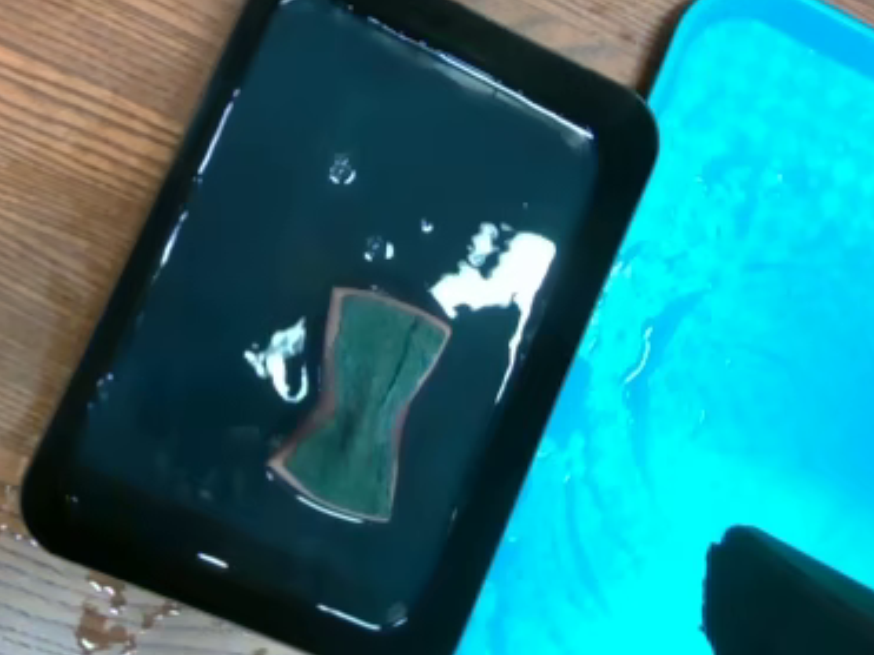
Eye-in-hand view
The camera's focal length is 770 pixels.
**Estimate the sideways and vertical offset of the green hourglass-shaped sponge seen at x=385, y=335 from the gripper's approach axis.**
20 mm right and 88 mm down

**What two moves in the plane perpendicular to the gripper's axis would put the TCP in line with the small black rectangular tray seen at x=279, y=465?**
25 mm left and 139 mm down

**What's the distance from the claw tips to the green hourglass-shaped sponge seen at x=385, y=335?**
231 mm

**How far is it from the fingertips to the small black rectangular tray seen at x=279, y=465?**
236 mm

